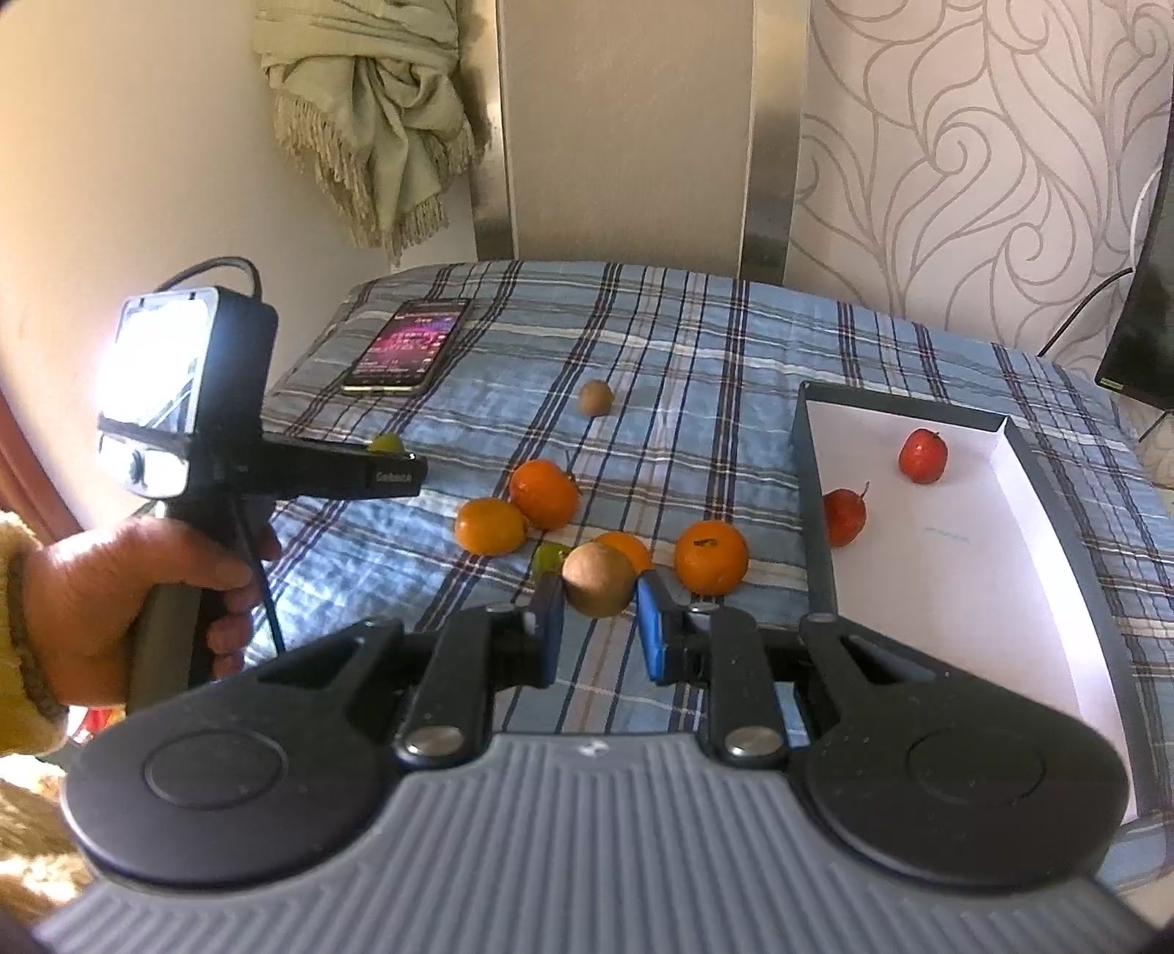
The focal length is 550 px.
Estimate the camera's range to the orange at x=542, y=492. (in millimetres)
around 287 millimetres
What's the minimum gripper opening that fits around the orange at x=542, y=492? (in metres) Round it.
around 0.04 metres
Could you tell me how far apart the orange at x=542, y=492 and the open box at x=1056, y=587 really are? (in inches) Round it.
around 12 inches
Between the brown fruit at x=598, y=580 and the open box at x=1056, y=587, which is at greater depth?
the open box
